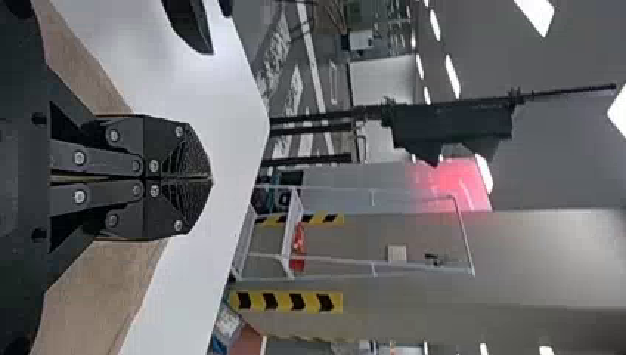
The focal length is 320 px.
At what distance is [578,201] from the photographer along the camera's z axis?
274.8 centimetres

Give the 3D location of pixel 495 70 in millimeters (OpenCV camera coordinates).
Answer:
(2327, -1386, 4171)

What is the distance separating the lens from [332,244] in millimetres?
2333

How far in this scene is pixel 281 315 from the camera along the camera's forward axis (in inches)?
90.42

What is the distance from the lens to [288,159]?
228.8cm

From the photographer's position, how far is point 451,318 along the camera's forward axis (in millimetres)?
2053

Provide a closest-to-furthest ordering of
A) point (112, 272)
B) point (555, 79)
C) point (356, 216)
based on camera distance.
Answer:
point (112, 272) < point (356, 216) < point (555, 79)

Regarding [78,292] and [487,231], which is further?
[487,231]

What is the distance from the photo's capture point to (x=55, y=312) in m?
0.263

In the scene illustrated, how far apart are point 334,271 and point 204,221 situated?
1.787 m

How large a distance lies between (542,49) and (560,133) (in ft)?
2.900

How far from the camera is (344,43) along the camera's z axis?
8951 millimetres

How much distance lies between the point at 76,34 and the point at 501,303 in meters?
2.202

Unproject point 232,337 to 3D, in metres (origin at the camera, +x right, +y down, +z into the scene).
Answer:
(-0.526, 0.998, 1.967)

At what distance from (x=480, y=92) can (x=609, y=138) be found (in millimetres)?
2448

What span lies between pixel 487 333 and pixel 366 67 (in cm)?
868.9

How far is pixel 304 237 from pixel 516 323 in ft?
4.911

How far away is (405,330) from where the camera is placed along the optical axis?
231.0cm

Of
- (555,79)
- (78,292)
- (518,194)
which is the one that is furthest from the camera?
(518,194)

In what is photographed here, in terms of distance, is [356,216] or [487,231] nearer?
[487,231]

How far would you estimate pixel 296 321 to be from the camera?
2.375 metres

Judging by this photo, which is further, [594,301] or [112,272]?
[594,301]

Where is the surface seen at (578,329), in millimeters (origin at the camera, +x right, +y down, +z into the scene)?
(1629, 957, 1991)
